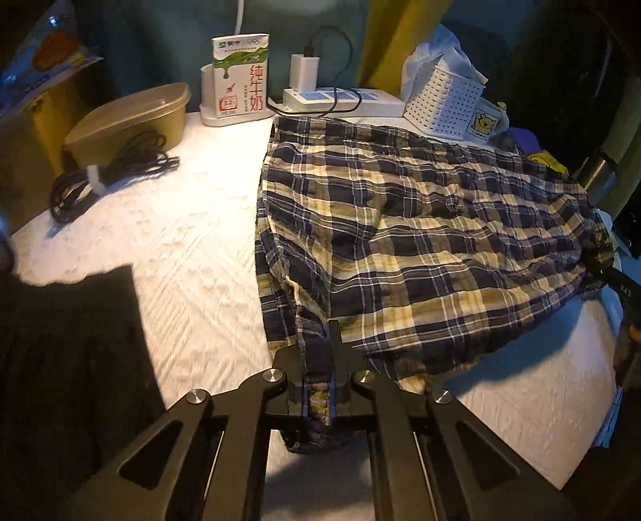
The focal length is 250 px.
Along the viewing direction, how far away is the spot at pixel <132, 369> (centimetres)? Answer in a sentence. The spot at pixel <132, 369> lies at roughly 9.4 cm from the camera.
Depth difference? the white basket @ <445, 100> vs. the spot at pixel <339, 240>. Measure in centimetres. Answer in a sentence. The additional distance from the camera to the white basket @ <445, 100>, beyond the spot at pixel <339, 240>, is 9.9 cm.
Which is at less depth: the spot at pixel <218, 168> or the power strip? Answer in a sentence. In the comparison between the spot at pixel <218, 168> and the power strip, the closer to the camera is the spot at pixel <218, 168>.
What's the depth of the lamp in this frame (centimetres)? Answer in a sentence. There isn't a lamp in this view.
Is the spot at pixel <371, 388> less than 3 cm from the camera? no
